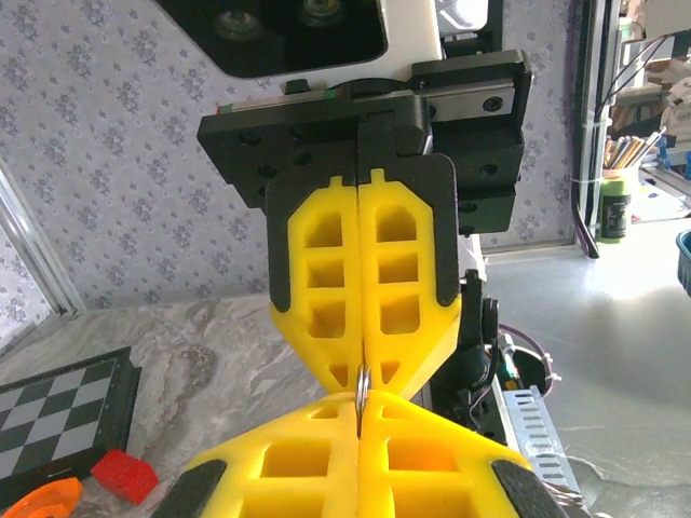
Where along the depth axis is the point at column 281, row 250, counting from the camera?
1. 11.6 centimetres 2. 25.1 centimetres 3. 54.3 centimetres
1.

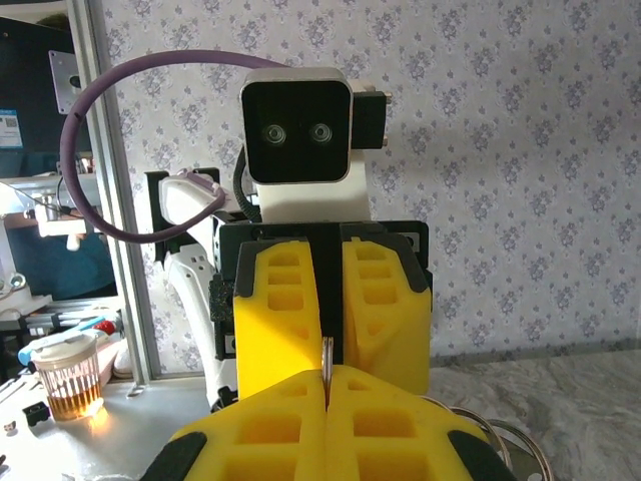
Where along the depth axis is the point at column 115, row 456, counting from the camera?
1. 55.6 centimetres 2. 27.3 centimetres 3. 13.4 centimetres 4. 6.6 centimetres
1.

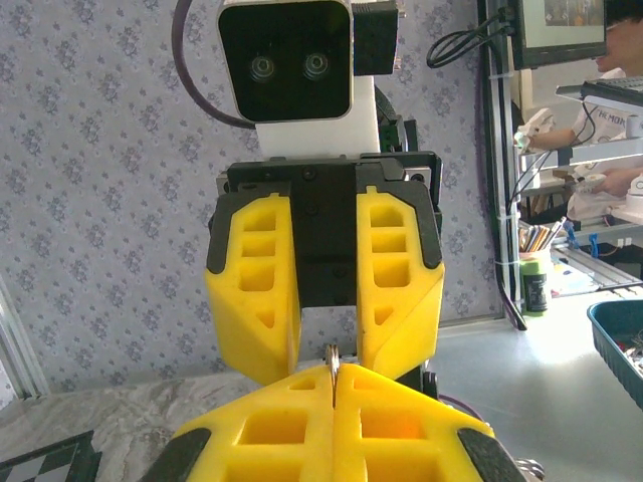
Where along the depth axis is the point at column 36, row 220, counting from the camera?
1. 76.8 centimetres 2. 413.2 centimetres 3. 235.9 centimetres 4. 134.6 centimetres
1.

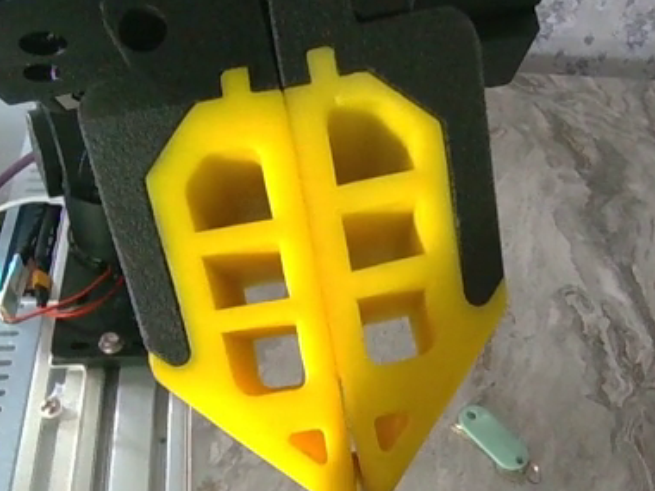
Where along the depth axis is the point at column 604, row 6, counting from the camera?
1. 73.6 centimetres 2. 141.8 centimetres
1.

